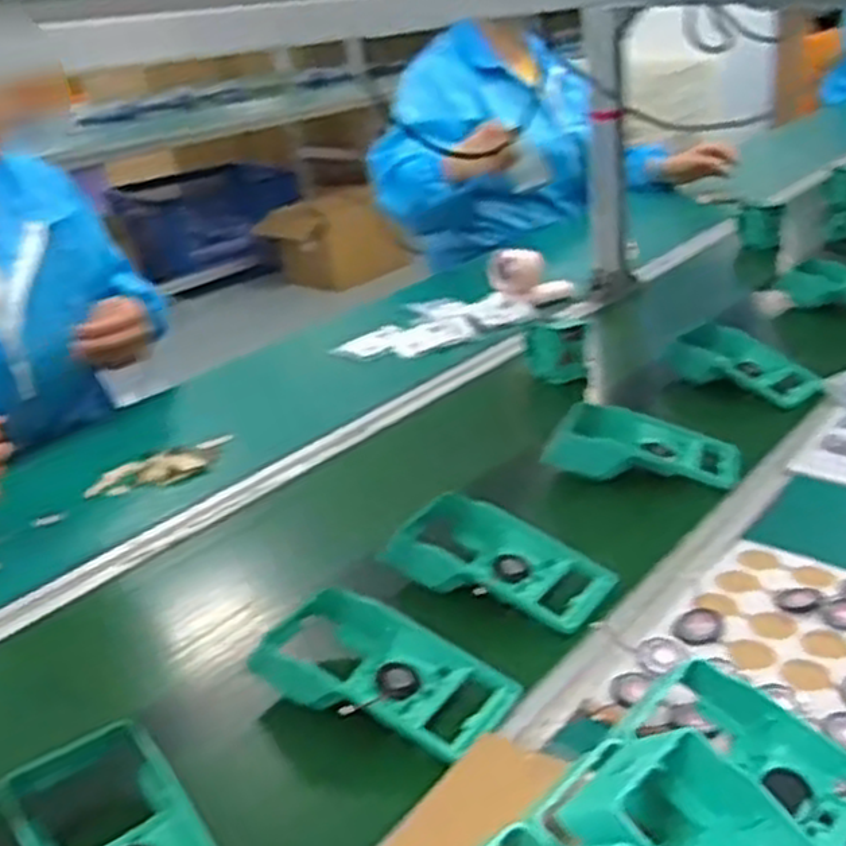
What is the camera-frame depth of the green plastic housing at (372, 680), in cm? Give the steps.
Opposite edges: (273, 628), (505, 718)
True size parallel to the image plane ≈ 17.6 cm
Size in pixels = √((505 − 273)² + (718 − 628)²) = 249 px
Focal length ≈ 970 px
Distance = focal length × true size ÷ size in pixels = 970 × 17.6 ÷ 249 = 68.6 cm
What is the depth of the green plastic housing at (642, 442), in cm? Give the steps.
Opposite edges: (548, 439), (742, 459)
True size parallel to the image plane ≈ 19.5 cm
Size in pixels = √((742 − 548)² + (459 − 439)²) = 195 px
Distance = focal length × true size ÷ size in pixels = 970 × 19.5 ÷ 195 = 97.0 cm
